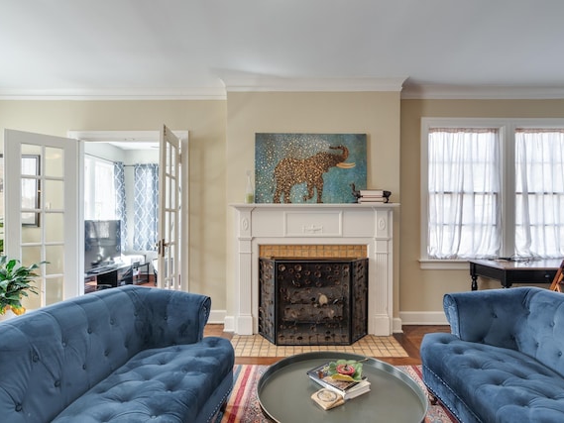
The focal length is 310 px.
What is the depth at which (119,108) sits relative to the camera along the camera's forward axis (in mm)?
3680

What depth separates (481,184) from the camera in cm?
354

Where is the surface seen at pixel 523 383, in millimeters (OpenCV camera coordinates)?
(1156, 824, 1460)

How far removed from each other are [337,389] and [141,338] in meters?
1.27

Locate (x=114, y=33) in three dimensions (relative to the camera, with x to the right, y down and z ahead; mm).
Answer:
(-1336, -1427, 2549)

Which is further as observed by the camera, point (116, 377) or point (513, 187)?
point (513, 187)

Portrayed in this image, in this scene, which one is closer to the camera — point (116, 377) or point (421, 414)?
point (421, 414)

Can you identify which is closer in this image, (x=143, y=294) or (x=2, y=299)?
(x=143, y=294)

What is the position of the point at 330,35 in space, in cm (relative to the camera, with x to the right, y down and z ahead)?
(39, -142, 251)

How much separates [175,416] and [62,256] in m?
2.86

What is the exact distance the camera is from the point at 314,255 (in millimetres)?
3301

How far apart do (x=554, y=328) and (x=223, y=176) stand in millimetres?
3110

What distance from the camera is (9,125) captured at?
12.2ft

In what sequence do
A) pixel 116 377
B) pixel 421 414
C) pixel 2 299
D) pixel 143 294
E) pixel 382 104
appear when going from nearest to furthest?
pixel 421 414 → pixel 116 377 → pixel 143 294 → pixel 2 299 → pixel 382 104

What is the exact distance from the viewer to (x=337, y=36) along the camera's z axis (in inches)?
99.5

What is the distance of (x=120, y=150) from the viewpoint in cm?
621

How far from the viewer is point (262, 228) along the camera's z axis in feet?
10.8

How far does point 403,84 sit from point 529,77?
127cm

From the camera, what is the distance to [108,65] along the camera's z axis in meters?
3.12

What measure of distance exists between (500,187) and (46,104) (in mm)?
5303

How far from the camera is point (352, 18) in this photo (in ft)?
7.52

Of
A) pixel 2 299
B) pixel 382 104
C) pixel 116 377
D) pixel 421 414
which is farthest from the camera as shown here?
pixel 382 104

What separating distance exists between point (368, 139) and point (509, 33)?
1433 millimetres
